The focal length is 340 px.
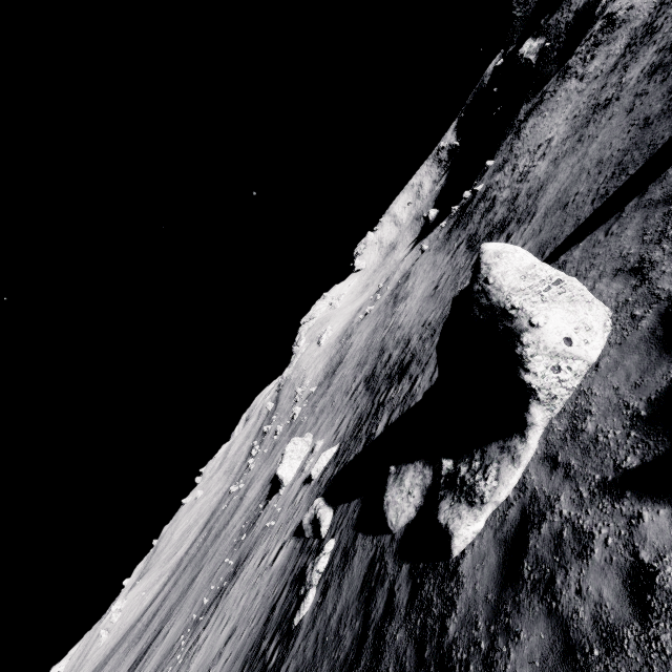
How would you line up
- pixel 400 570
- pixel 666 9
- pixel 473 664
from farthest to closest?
pixel 666 9
pixel 400 570
pixel 473 664

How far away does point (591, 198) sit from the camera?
473 inches

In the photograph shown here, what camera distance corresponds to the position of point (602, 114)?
774 inches

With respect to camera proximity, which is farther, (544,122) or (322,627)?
(544,122)

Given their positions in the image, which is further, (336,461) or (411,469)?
(336,461)

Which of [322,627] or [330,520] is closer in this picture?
[322,627]

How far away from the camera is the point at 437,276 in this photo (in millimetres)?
37250

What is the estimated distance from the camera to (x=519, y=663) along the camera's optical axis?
432cm

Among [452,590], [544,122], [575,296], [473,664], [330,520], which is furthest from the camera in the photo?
[544,122]

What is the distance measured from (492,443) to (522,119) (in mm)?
62308

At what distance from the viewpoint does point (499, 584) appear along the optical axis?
17.5 ft

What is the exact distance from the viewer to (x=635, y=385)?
5.27m

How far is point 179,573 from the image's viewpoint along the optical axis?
63000 mm

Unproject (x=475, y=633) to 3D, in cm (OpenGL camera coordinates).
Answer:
(215, -460, -519)

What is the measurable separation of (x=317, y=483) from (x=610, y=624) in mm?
21825

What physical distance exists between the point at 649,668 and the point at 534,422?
151 inches

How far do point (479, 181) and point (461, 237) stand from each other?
81.4 ft

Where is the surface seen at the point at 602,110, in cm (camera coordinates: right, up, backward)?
(1617, 1368, -2041)

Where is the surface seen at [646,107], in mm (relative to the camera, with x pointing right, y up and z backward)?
(12221, 8995, -13234)

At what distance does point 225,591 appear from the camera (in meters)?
25.9

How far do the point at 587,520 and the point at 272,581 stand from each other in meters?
18.9

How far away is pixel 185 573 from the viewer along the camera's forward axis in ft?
180

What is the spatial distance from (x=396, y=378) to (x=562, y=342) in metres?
16.7
